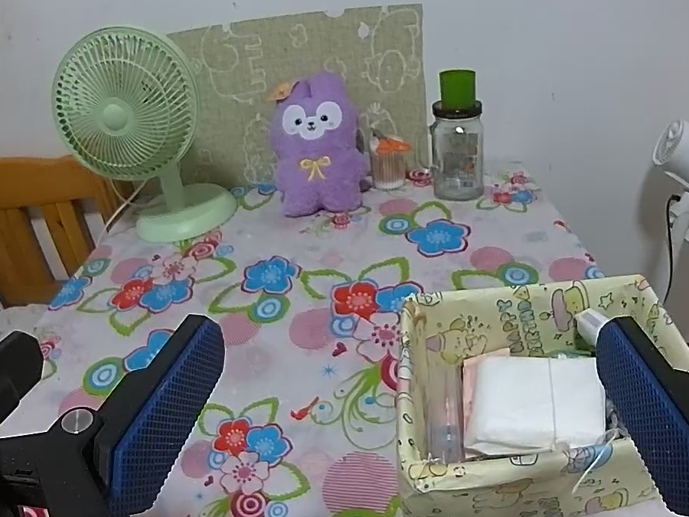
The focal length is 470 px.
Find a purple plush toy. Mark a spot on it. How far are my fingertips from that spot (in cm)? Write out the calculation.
Where the fingertips would meet: at (412, 319), depth ≈ 12.9 cm
Purple plush toy: at (321, 166), depth ≈ 67.8 cm
Ahead = object depth − fingertip depth = 67.8 − 12.9 = 54.9 cm
Right of the fingertips ≈ -12.9 cm
Down from the fingertips ≈ -6.9 cm
Total distance = √(ahead² + right² + down²) = √(54.9² + (-12.9)² + (-6.9)²) = 56.8 cm
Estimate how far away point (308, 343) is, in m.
0.448
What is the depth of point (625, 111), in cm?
83.0
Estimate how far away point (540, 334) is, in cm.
36.1
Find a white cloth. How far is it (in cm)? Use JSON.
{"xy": [529, 405], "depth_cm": 27.3}
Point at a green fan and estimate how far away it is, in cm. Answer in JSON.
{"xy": [125, 108], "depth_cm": 51.3}
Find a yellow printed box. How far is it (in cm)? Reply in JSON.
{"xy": [444, 328], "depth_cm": 35.7}
